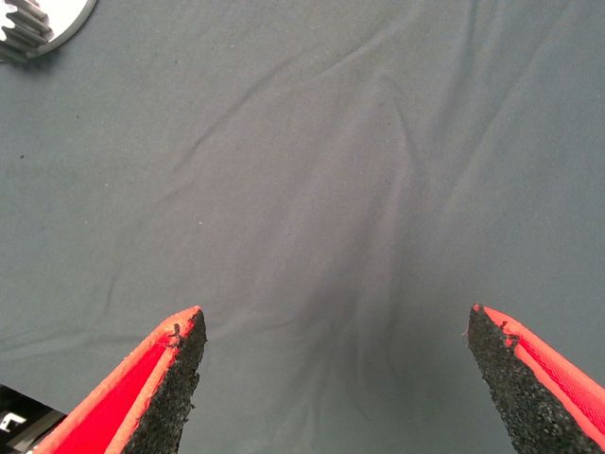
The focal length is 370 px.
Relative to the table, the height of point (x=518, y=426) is 17.2cm.
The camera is 24.1cm above the table.
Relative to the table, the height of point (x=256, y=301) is 0.0cm.
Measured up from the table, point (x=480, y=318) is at 15.6cm.
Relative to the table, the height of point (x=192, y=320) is 15.8cm.
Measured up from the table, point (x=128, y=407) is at 18.0cm.
